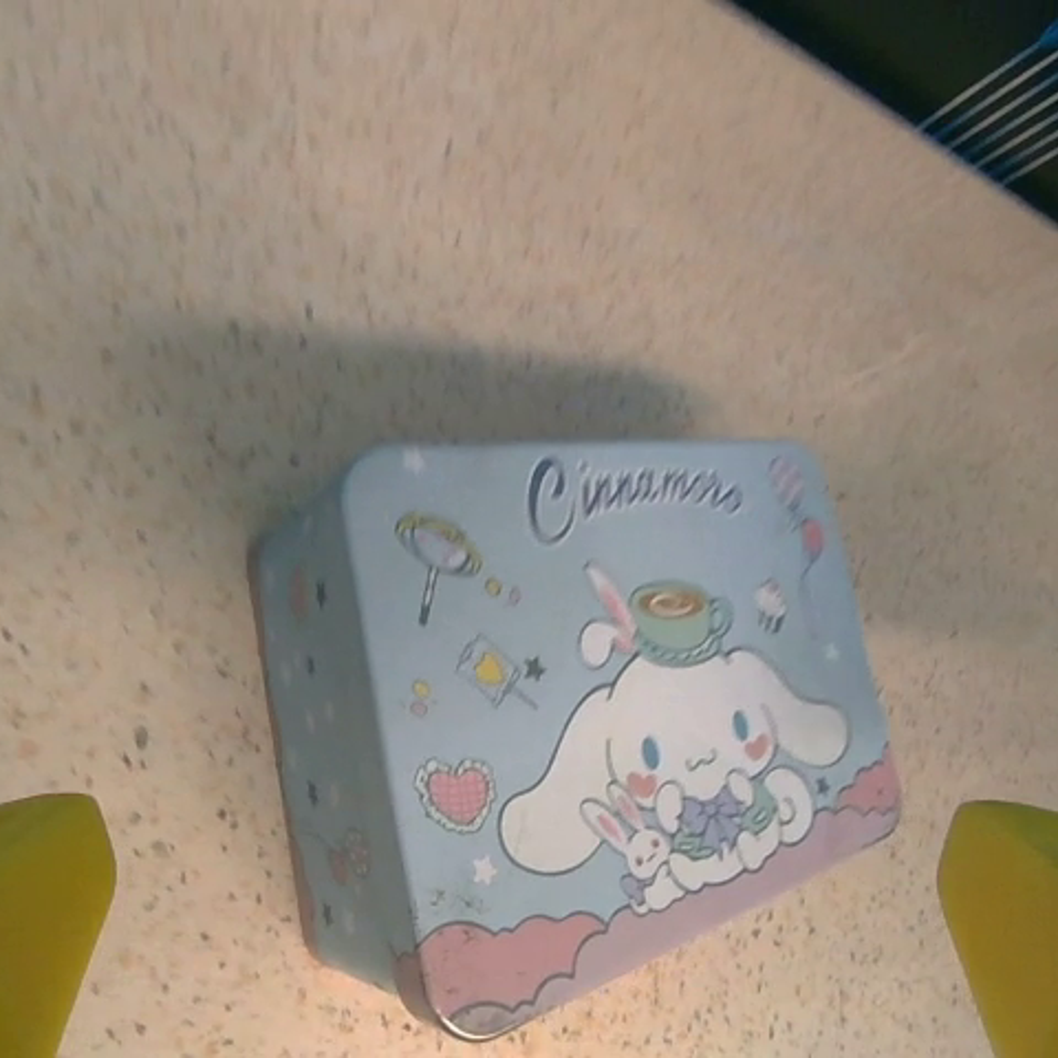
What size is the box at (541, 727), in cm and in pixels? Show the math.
Actual span ≈ 18.3 cm
Edges: (281, 765), (872, 680)
Span in pixels = √((872 - 281)² + (765 - 680)²) = 597 px
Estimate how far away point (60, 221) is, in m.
0.24
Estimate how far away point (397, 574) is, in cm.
19.0
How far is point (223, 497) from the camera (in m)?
0.25
